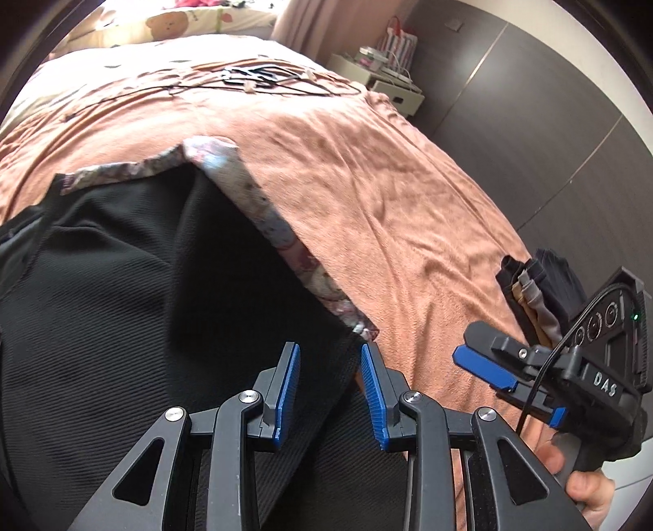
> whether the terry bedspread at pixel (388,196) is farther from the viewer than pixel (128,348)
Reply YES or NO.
YES
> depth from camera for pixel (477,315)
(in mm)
Close to 236 mm.
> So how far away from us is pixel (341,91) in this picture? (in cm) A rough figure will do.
Its depth is about 41 cm.
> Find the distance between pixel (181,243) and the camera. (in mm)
About 120 mm from the camera.
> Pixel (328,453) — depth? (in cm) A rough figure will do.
About 13 cm from the camera.
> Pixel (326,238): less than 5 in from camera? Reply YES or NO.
NO
